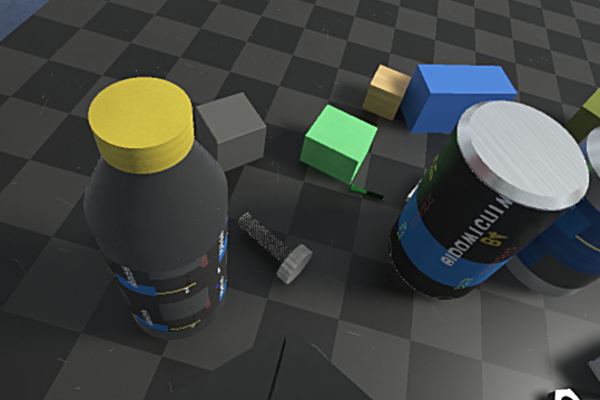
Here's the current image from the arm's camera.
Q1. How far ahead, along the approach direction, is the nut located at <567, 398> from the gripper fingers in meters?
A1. about 0.123 meters

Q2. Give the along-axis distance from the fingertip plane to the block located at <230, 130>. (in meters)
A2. about 0.169 meters

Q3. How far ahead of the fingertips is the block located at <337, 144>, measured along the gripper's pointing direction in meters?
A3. about 0.186 meters

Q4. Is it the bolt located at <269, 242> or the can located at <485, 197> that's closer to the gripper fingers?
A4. the can

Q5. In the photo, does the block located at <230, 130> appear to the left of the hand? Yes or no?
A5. yes

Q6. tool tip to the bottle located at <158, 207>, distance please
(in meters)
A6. about 0.063 meters

